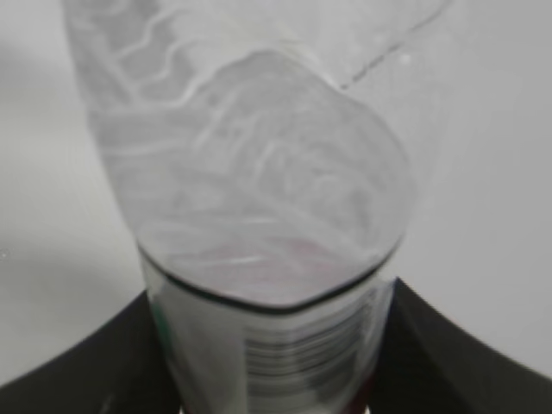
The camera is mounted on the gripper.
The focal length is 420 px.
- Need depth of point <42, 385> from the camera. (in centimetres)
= 6.3
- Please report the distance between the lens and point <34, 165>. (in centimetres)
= 20.5
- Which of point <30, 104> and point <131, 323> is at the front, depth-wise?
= point <131, 323>
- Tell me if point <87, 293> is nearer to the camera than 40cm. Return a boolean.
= true
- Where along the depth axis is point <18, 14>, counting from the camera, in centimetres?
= 25.8
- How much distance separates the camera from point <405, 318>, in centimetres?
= 8.3
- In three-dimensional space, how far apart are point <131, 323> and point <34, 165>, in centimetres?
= 15.6
